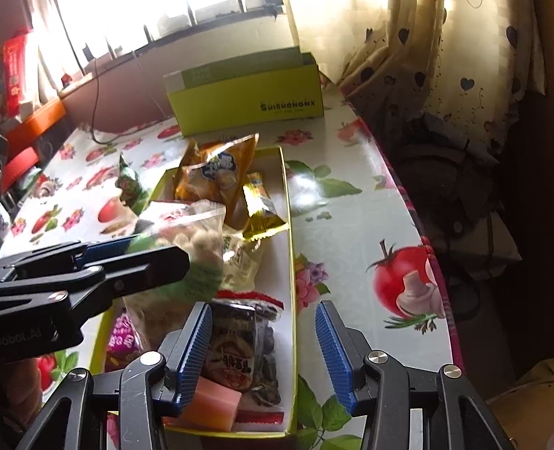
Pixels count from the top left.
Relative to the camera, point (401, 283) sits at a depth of 18.8 cm.
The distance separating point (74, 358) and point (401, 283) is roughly 31.3 cm.
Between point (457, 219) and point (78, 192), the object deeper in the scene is point (457, 219).
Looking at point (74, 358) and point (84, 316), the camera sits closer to point (84, 316).
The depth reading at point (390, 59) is 47.8 cm.
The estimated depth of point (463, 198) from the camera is 48.5 cm.
